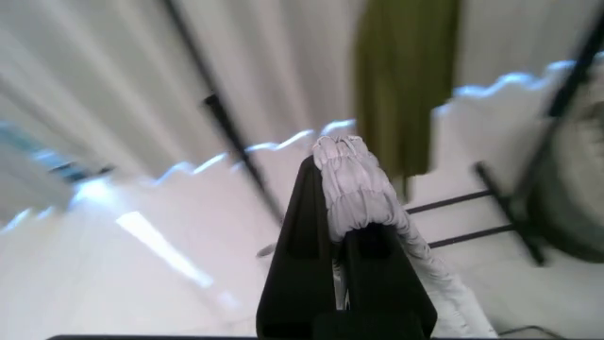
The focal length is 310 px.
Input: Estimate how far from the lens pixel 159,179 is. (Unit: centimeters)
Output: 151.0
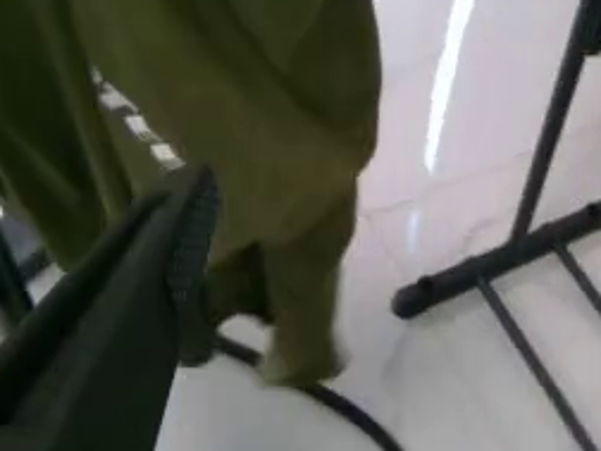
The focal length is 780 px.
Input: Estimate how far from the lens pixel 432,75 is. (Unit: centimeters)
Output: 139.4
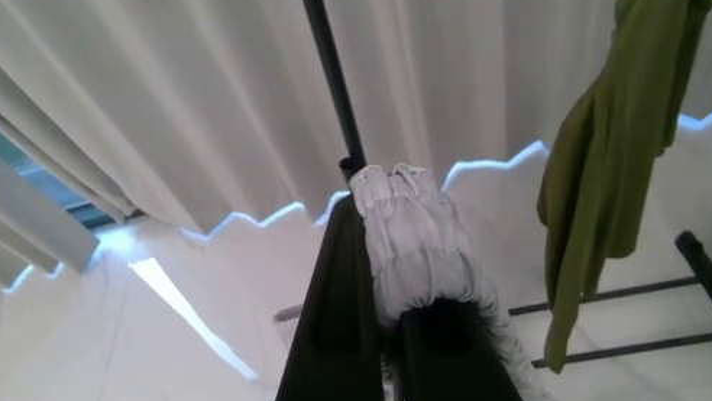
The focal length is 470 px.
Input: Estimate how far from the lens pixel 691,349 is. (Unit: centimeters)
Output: 108.0
